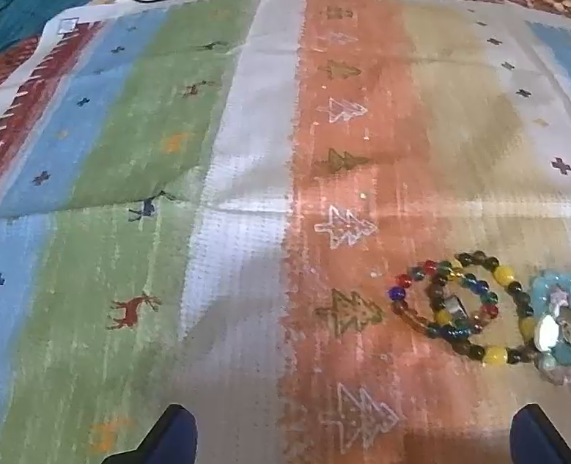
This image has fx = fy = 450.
range to pixel [337, 432]: 21.6 cm
more distant: pixel [274, 165] or pixel [399, 320]: pixel [274, 165]
distance camera to pixel [9, 82]: 50.7 cm
pixel [337, 432] to pixel [9, 82] straight line: 59.0 cm
pixel [26, 216] depth: 33.7 cm
pixel [300, 133] to pixel [138, 435] dist: 26.0 cm
pixel [138, 435] distance to camera: 21.9 cm
